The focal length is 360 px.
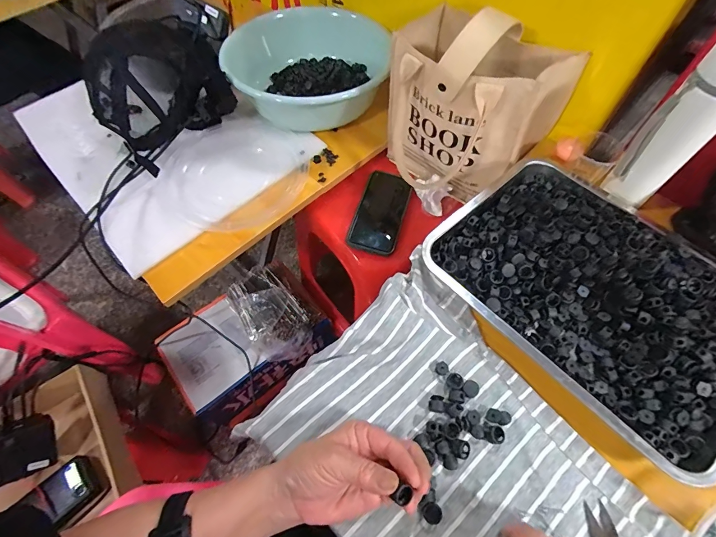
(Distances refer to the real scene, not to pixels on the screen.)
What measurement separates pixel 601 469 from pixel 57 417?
842mm

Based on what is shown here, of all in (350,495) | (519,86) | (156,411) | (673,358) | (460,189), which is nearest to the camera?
(350,495)

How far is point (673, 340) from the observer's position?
365mm

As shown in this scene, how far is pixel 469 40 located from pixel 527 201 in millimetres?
212

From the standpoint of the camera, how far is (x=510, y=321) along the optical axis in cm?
41.0

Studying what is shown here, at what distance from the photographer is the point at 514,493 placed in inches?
13.53

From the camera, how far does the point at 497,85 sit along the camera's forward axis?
0.438m

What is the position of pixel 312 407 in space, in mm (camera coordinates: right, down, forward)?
(-49, 150, 391)

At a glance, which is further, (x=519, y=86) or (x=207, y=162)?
(x=207, y=162)

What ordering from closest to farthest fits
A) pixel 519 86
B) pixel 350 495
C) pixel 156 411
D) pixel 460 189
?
pixel 350 495, pixel 519 86, pixel 460 189, pixel 156 411

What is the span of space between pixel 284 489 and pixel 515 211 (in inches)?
16.30

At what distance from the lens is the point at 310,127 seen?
0.630 meters

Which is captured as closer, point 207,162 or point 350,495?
point 350,495

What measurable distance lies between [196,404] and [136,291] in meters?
0.516

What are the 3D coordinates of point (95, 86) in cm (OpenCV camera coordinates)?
(-39.9, -27.7, 54.9)

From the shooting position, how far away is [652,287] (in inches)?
15.12

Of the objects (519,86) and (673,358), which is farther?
(519,86)

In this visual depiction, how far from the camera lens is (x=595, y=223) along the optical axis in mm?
429

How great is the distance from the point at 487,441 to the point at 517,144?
1.272 feet

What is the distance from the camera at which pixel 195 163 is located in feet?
2.010

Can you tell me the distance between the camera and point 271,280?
2.655ft

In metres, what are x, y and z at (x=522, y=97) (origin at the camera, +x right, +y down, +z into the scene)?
(0.203, -0.210, 0.446)

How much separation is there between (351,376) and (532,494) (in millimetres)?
206
